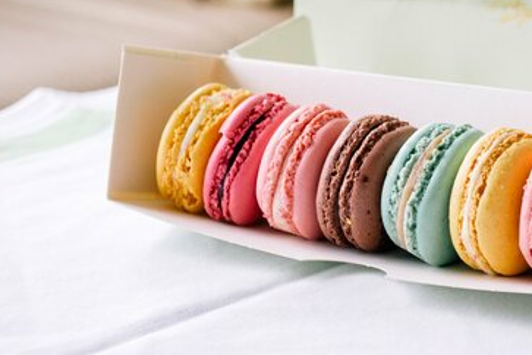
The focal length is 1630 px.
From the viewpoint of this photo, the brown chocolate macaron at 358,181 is 53.9 centimeters away.
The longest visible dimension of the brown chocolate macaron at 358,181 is 4.5 centimeters.
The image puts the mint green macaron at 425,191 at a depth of 53.1 centimeters.
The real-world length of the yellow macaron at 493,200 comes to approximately 4.6 centimeters.
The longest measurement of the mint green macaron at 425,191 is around 4.4 centimeters.
